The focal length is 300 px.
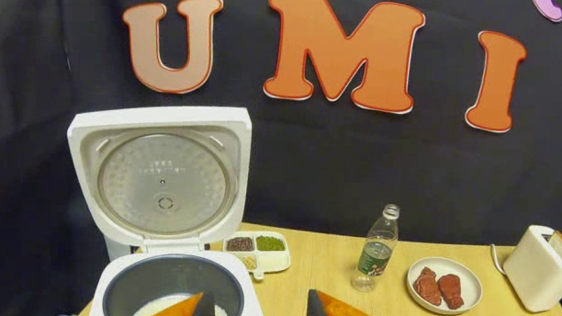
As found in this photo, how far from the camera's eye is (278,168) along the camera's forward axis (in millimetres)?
774

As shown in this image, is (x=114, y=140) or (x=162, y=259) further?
(x=162, y=259)

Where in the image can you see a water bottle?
(376, 249)

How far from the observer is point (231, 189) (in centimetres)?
41.2

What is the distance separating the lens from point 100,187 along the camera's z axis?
35.9cm

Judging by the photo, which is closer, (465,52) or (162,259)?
(162,259)

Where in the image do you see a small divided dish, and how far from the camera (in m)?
[256,249], 0.669 m

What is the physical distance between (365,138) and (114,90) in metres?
0.793

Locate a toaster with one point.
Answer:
(545, 265)

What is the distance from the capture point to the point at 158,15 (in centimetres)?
69.9

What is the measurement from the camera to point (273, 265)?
614mm

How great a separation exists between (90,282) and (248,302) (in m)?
1.058

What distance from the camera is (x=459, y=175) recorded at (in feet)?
2.138

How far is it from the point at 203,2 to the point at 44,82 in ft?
1.783

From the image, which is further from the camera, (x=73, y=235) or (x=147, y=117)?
(x=73, y=235)

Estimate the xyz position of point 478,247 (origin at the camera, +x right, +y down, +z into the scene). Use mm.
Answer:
(601, 283, 698)

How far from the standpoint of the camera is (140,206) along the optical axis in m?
0.396

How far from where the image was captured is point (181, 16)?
686 millimetres

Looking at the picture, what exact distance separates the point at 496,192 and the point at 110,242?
4.804 ft

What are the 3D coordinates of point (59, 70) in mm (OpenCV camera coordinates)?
(-704, -347, 716)
